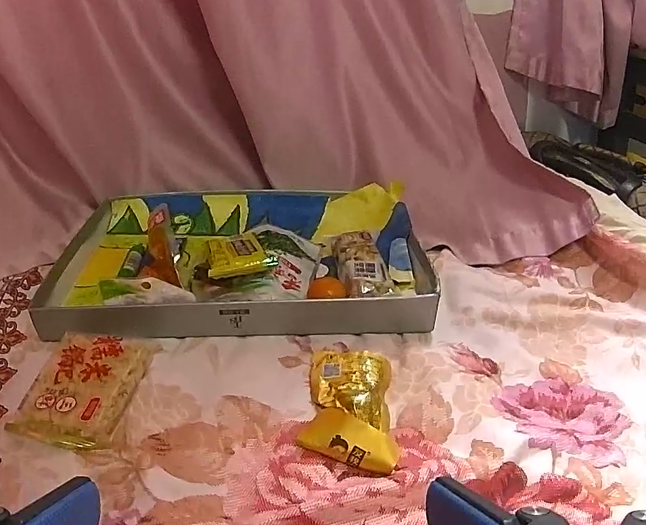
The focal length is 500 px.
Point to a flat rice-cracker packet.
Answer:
(88, 390)

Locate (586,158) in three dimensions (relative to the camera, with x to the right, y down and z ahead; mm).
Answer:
(408, -176, 701)

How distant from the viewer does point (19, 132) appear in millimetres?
546

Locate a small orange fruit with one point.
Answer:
(326, 287)

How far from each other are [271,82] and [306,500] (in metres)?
0.470

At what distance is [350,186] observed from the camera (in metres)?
0.644

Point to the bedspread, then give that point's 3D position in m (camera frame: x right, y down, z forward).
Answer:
[595, 367], at (0.239, 0.078, 0.388)

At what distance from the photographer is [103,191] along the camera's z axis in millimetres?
594

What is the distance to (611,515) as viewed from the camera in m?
0.258

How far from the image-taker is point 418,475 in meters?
0.281

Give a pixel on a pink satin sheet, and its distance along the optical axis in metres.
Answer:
(53,62), 0.504 metres

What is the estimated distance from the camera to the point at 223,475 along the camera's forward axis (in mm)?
284

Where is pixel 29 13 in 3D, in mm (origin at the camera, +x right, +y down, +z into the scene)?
(-320, -308, 465)

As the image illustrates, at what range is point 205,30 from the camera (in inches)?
23.07

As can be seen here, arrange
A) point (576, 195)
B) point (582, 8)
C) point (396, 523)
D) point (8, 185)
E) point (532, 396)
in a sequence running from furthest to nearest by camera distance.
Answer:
point (582, 8) → point (8, 185) → point (576, 195) → point (532, 396) → point (396, 523)

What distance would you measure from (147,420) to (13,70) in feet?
1.411

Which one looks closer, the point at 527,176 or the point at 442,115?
the point at 527,176

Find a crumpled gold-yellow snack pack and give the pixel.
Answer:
(352, 411)

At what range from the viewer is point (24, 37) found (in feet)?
1.528

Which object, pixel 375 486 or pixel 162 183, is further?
pixel 162 183

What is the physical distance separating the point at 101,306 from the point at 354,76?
414 millimetres

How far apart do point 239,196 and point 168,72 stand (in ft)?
0.609

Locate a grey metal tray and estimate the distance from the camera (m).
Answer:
[136,321], 0.393 m
